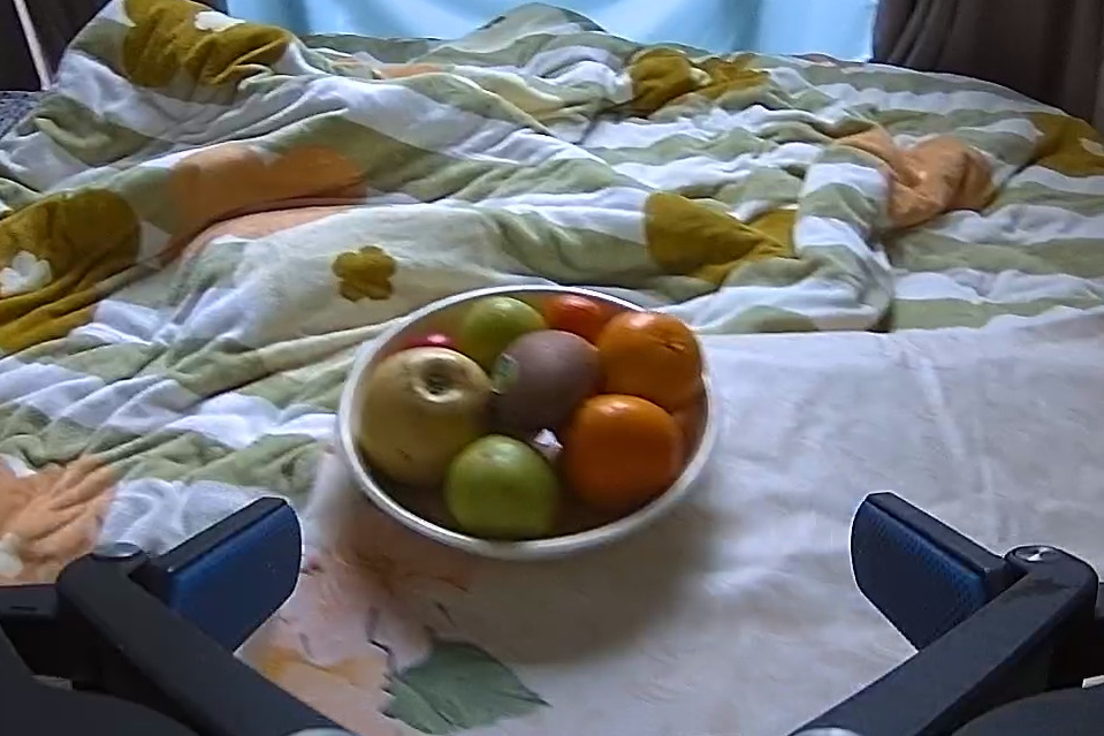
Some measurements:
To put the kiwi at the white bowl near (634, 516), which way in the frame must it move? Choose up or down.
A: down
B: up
A
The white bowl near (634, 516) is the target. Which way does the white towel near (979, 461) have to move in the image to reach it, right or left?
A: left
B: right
A
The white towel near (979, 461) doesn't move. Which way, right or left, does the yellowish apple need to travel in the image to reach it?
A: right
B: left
A
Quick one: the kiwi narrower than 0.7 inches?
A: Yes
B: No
B
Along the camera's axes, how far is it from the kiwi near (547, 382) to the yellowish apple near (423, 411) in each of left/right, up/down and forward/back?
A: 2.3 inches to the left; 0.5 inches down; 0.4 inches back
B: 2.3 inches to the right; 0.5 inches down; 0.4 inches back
A
